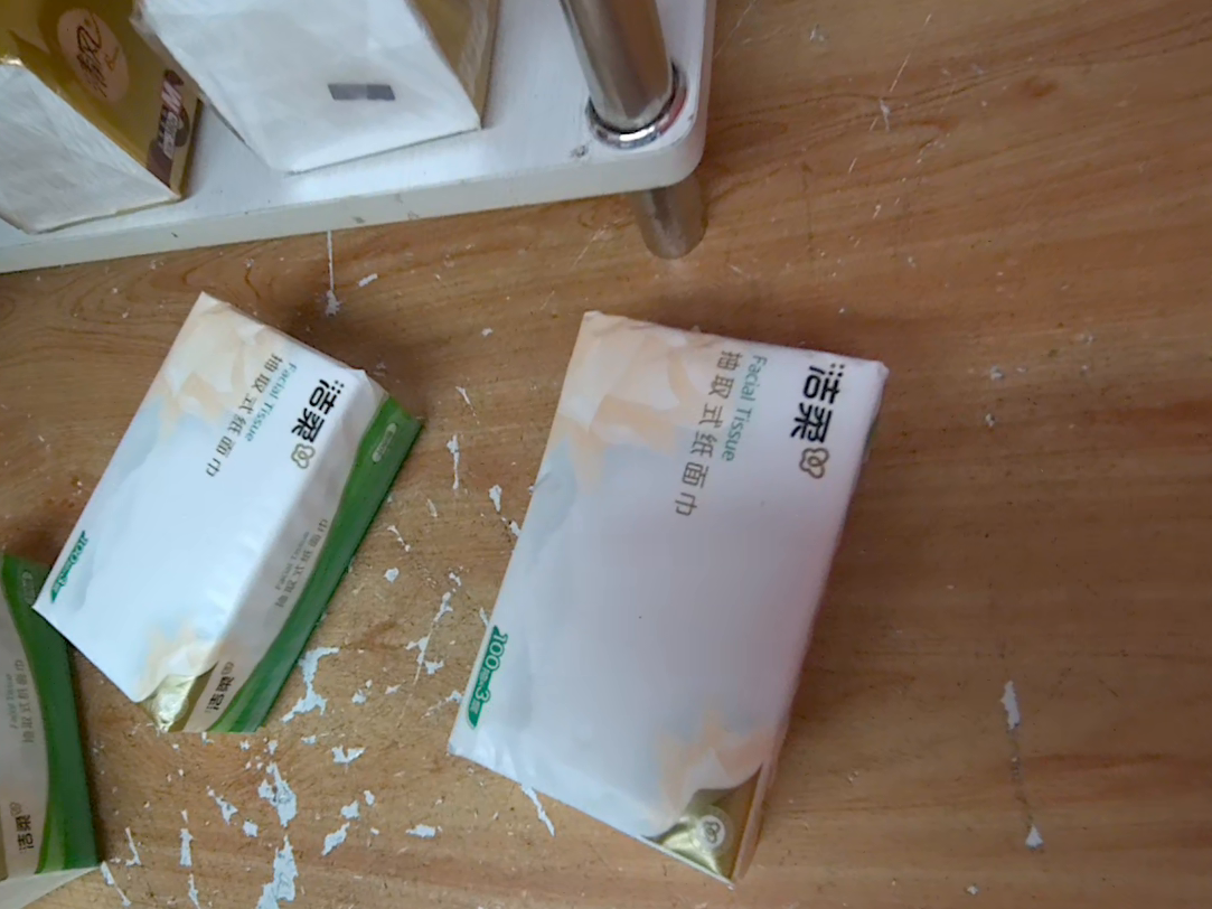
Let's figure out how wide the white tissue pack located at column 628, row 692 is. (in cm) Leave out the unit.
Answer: 8.4
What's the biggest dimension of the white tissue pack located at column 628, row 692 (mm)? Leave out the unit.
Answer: 129
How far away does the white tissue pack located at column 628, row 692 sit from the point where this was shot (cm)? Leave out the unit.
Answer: 20.1
